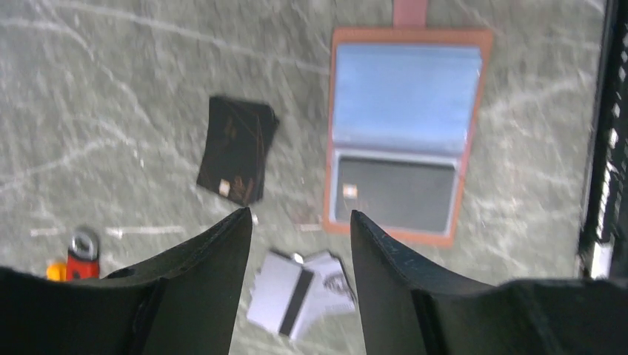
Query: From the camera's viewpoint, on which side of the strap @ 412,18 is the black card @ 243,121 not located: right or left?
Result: Right
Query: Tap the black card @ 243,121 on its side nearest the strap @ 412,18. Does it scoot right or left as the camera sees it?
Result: Left
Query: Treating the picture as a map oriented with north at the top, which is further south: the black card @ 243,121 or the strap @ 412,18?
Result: The black card
